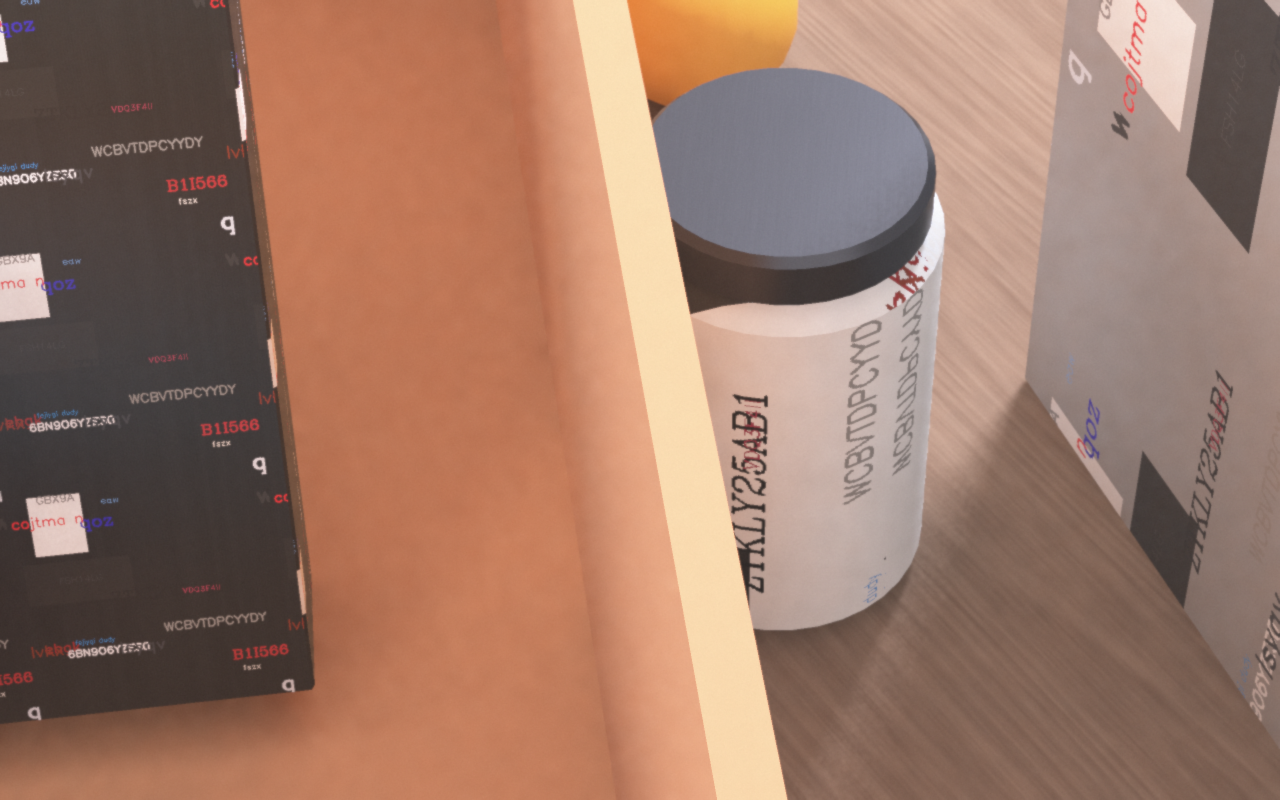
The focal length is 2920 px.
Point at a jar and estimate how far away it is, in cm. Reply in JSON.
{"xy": [810, 325], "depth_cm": 65.5}
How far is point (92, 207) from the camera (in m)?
0.638
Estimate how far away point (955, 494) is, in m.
0.767
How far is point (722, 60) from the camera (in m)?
0.842
